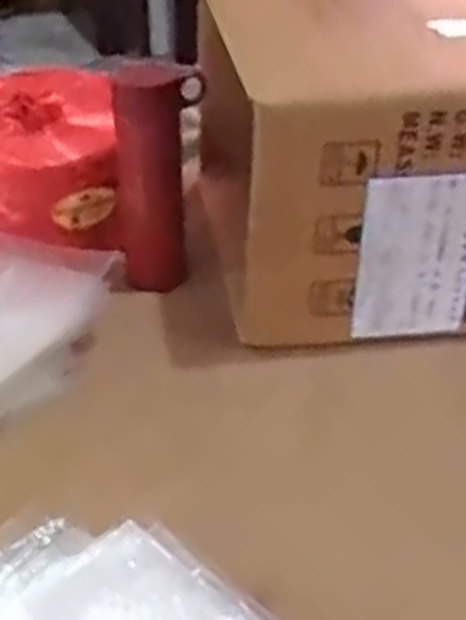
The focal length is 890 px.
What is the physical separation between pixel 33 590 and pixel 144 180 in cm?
43.6

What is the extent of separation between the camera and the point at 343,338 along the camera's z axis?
811 mm

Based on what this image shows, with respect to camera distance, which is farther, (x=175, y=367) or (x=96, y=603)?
(x=175, y=367)

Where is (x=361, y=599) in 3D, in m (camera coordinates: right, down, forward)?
(0.126, 0.282, 0.845)

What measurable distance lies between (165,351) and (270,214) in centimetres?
16.8

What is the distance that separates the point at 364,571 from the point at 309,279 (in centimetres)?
28.9

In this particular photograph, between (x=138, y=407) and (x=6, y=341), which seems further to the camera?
(x=138, y=407)

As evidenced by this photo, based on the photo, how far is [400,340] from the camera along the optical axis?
2.656 feet

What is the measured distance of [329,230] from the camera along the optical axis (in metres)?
0.76

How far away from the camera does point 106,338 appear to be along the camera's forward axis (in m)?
0.83

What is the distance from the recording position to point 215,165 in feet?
3.50

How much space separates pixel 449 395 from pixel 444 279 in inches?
4.05

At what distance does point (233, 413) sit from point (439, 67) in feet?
1.19

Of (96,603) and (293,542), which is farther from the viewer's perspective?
(293,542)

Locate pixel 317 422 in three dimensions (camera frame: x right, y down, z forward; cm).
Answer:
(7.8, 10.3, 81.4)

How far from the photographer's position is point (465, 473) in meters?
0.77

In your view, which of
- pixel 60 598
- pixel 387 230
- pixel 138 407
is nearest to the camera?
pixel 60 598

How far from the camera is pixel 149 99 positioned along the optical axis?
81.8 centimetres

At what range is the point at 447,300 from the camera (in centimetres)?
80.9

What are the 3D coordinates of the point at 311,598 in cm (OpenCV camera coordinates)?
(7.8, 28.7, 86.4)

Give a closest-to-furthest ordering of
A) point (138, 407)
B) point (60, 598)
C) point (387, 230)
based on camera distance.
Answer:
point (60, 598) → point (387, 230) → point (138, 407)

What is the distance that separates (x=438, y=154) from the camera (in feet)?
2.40

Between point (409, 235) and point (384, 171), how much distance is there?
0.219ft
